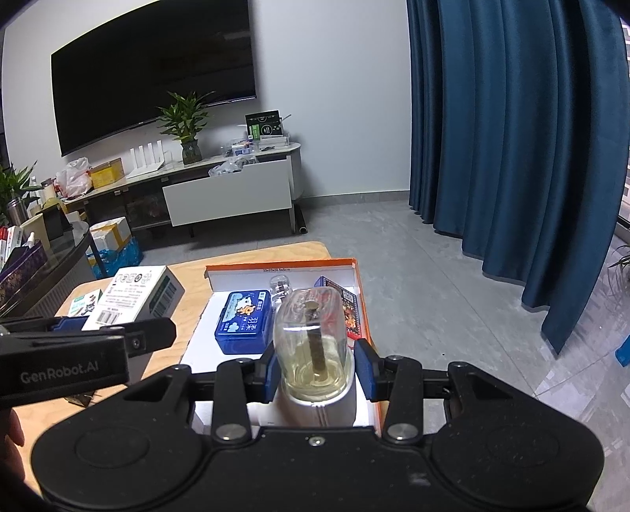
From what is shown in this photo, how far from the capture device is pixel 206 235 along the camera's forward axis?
1.615 meters

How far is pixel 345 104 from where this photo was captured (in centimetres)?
149.5

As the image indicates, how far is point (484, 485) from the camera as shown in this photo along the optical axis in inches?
1.47

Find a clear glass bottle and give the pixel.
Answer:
[311,338]

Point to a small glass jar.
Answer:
(280, 286)

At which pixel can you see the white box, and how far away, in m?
[134, 295], 0.154 m

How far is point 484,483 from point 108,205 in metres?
1.789

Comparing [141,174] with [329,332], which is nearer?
[329,332]

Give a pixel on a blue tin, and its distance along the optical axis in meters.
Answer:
(245, 327), 0.326 meters

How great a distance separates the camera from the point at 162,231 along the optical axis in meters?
1.696

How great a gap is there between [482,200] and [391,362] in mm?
1249

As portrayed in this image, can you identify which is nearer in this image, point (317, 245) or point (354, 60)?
point (317, 245)

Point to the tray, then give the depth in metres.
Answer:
[280, 266], 0.425 metres

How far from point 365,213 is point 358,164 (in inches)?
12.66

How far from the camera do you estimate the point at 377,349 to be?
836mm

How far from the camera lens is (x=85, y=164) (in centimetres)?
125.8

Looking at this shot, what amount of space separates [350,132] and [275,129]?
0.454 meters

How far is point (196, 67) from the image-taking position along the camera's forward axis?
121.9 cm

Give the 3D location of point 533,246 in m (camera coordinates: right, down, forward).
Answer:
(0.818, -0.112, 0.880)

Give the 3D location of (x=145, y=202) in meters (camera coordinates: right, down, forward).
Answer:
(-0.943, -0.405, 1.371)

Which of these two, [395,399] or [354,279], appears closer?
[395,399]

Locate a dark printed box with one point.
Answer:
(349, 304)

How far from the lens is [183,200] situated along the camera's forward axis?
1.254 metres
